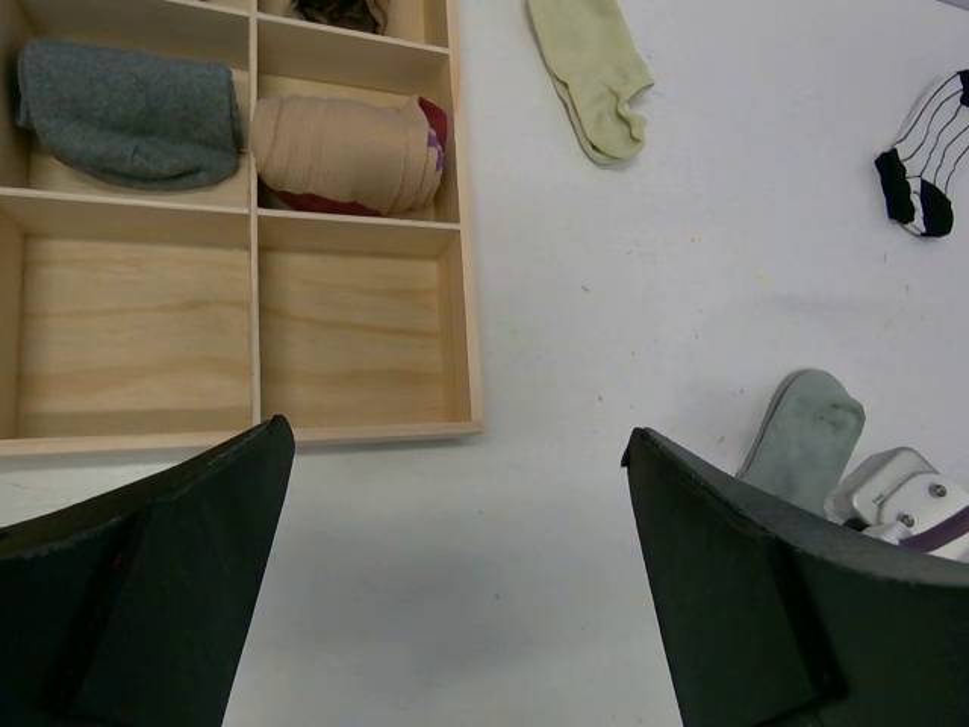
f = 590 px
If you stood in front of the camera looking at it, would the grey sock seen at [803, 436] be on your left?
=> yes
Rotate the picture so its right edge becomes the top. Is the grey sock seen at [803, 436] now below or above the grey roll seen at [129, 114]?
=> above
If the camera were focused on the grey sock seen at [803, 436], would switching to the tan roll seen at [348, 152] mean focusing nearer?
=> yes
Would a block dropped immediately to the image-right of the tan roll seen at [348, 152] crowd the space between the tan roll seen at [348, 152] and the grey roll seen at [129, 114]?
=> no
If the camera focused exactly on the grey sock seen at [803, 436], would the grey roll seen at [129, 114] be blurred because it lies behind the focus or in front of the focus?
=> in front of the focus
